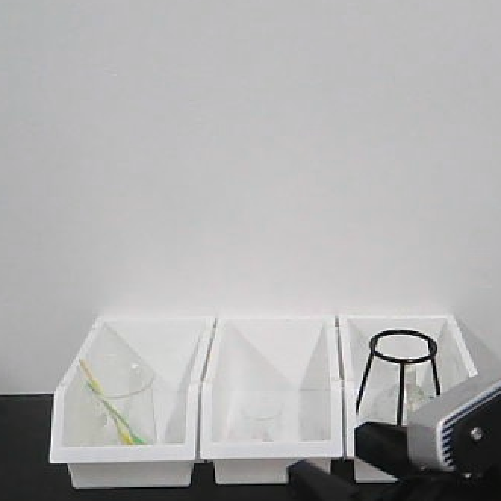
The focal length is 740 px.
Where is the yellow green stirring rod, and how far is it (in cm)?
(129, 436), 90.1 cm
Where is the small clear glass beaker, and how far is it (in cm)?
(261, 429), 92.2 cm
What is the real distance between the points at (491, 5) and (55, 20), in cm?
49.1
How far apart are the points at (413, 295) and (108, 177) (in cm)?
41.4
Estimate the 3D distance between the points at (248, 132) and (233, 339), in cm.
26.8
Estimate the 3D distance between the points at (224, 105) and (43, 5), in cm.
22.5
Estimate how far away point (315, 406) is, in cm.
99.0
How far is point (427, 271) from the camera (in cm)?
96.8
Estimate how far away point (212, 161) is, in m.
0.901
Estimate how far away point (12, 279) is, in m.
0.963
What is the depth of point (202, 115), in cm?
87.7
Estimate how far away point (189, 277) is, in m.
0.961
